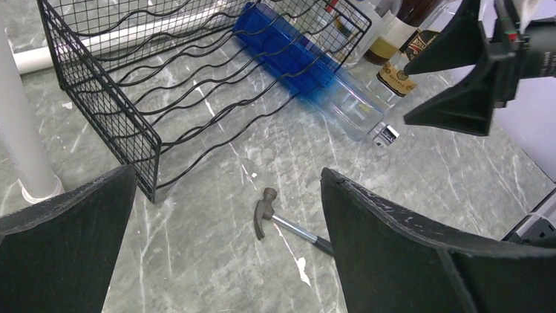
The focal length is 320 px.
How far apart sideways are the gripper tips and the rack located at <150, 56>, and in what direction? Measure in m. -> Left 0.136 m.
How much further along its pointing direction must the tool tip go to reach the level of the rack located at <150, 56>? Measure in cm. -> 32.6 cm.
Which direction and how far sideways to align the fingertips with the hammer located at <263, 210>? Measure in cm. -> Right 3.4 cm.
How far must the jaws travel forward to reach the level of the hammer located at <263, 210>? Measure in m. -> 0.101 m.
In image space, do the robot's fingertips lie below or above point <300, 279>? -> Above.
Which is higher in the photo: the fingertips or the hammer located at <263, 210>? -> The fingertips.
